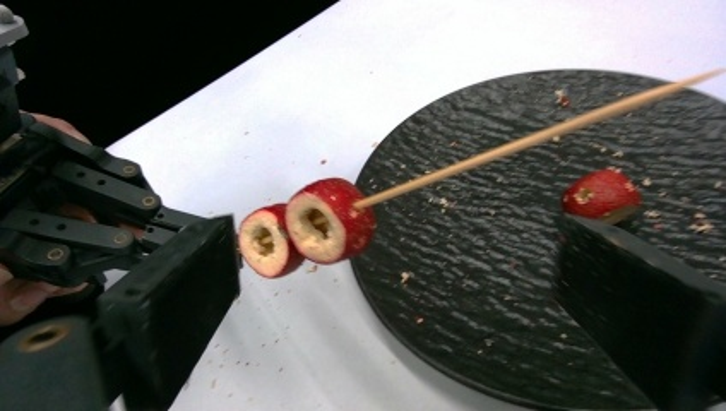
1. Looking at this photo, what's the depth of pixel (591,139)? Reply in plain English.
21.4 cm, roughly.
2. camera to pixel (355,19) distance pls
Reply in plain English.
Close to 44.7 cm.
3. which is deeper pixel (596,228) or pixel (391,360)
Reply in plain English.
pixel (391,360)
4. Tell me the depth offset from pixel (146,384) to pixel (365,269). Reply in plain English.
That's about 13.1 cm.
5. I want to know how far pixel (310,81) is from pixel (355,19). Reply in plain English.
Best guess: 12.2 cm.
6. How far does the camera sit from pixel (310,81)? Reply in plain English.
Roughly 38.5 cm from the viewpoint.
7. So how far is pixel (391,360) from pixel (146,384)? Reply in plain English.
Estimated: 13.6 cm.
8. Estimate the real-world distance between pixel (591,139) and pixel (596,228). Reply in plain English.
It's about 16.3 cm.
